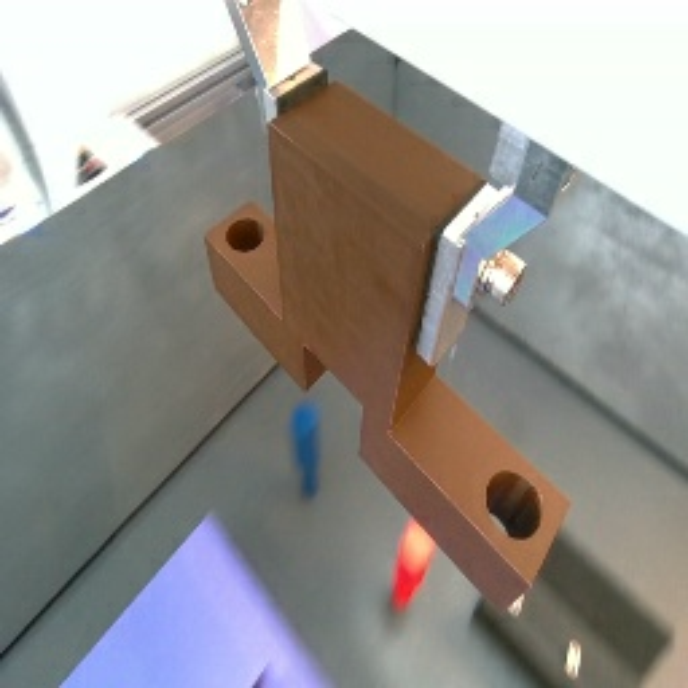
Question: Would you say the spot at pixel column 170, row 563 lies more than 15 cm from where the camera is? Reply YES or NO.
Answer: YES

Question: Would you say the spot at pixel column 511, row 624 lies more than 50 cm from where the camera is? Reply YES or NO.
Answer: NO

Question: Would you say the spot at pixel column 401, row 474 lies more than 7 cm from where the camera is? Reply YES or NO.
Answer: YES

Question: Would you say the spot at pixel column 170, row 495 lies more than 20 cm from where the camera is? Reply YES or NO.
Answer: YES

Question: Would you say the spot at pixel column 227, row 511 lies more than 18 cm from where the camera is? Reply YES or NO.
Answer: YES

